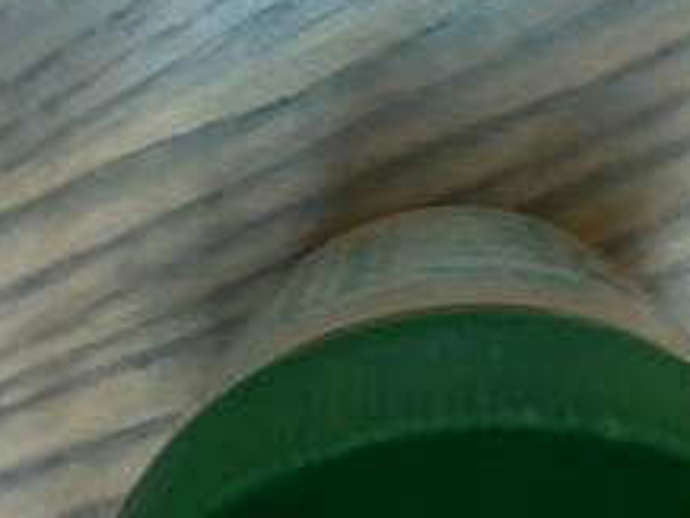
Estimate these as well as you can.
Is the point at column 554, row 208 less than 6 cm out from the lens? no
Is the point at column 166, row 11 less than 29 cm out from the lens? yes
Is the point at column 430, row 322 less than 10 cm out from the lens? yes
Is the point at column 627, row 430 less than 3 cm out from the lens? no
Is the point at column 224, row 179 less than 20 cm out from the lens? yes
